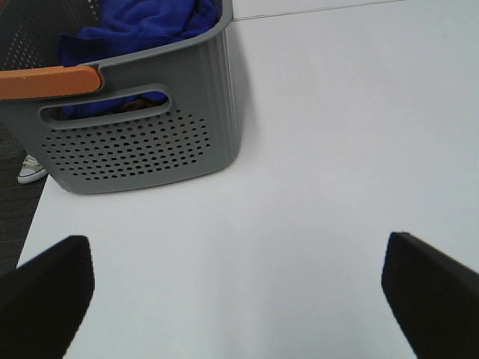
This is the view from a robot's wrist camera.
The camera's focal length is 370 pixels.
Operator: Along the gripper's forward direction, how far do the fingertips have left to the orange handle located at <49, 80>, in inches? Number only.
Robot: 8.2
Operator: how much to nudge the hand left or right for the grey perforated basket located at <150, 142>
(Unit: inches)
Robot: 3.5 left
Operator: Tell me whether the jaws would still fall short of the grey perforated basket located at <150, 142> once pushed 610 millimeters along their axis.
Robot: No.
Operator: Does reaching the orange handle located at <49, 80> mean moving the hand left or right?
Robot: left
